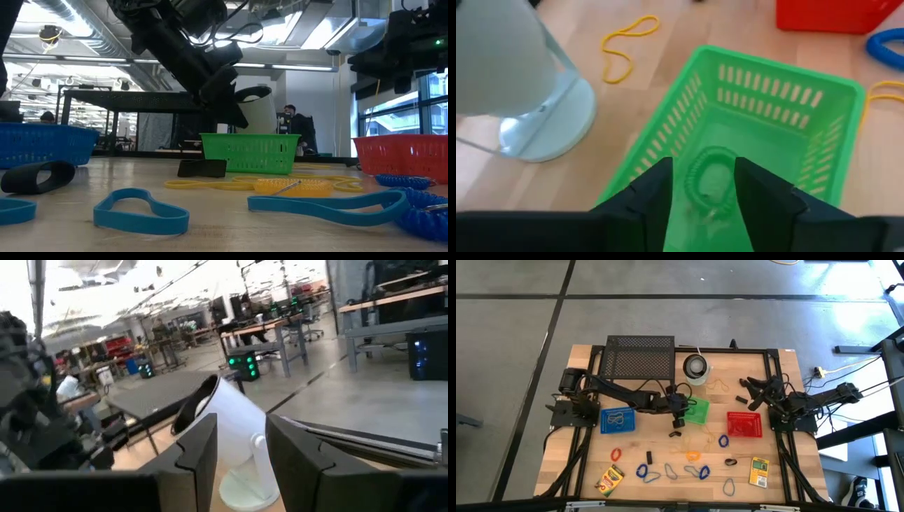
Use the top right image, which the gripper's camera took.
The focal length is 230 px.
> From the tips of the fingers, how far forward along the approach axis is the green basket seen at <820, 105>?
0.055m
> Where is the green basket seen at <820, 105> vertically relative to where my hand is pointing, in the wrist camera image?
0.017m up
